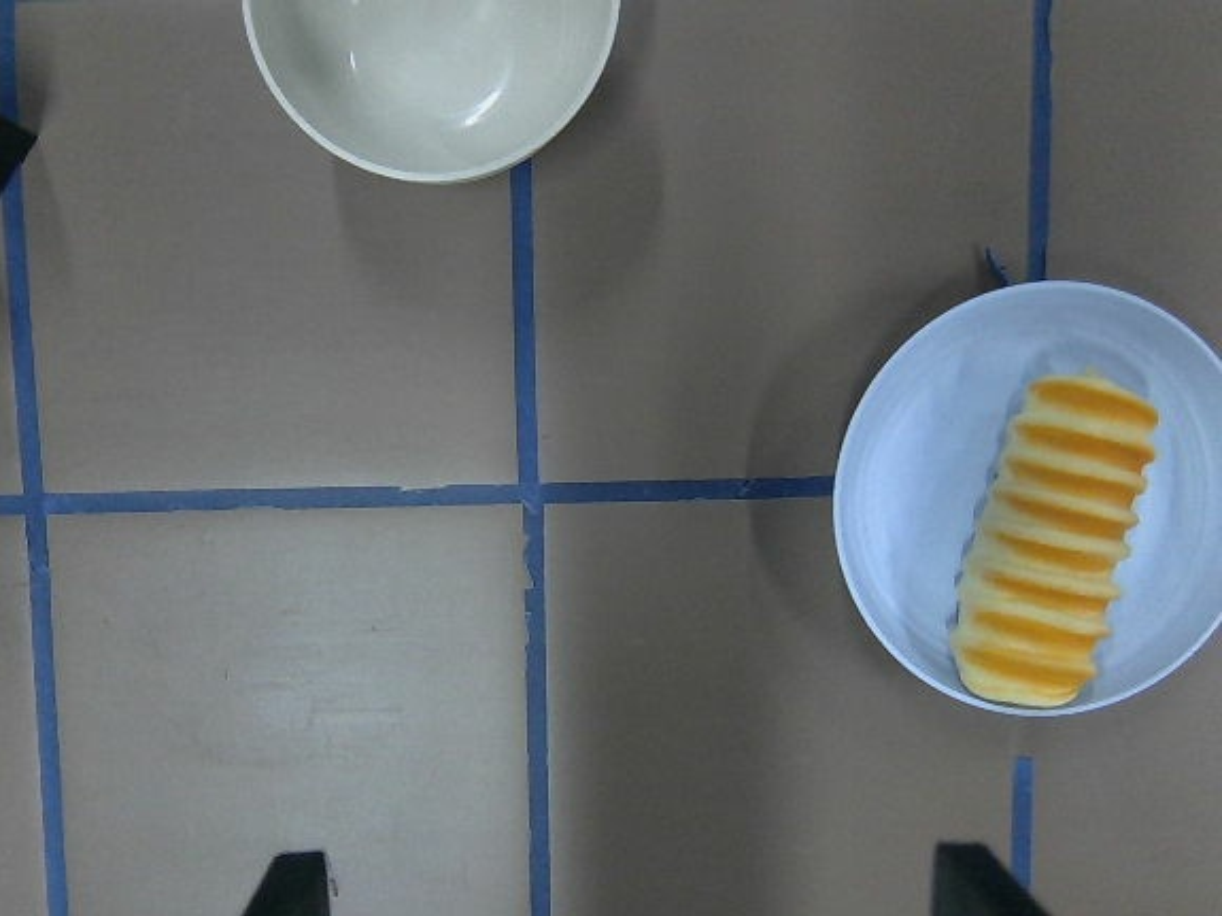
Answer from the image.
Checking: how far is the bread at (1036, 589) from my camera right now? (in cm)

43.7

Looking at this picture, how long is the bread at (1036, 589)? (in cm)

15.1

